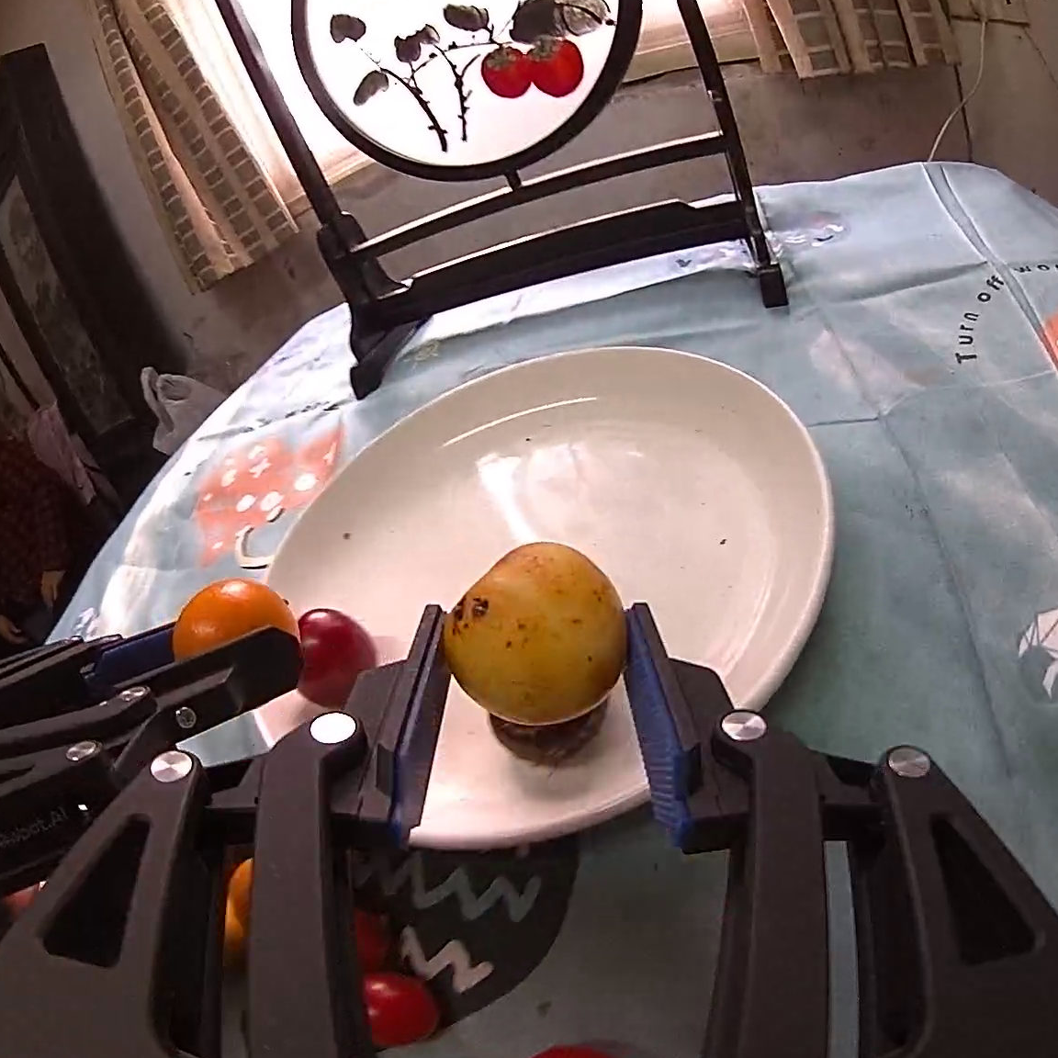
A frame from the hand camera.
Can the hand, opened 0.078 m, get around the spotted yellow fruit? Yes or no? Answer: Yes
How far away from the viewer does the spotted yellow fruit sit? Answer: 0.103 m
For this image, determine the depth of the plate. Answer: 0.278 m
